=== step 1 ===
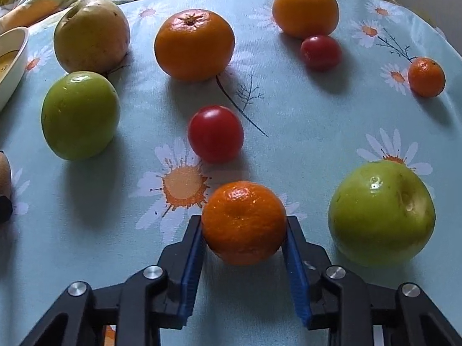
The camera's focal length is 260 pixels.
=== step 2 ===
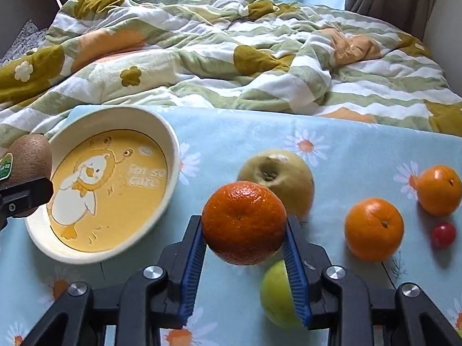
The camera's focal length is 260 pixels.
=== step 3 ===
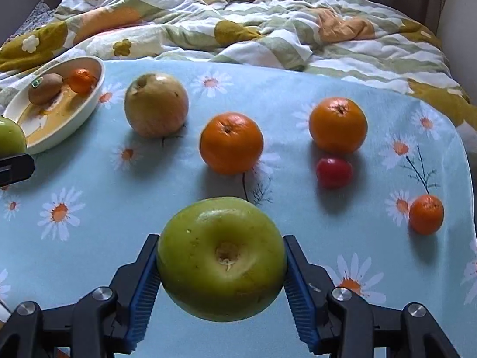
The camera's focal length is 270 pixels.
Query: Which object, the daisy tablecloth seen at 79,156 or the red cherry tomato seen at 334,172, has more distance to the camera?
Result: the daisy tablecloth
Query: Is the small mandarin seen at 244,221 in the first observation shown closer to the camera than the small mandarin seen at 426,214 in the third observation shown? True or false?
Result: true
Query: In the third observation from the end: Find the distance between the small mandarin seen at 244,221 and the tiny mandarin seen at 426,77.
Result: about 19.0 centimeters
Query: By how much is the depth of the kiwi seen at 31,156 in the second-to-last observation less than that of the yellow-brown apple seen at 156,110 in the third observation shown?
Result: 12.4 centimeters
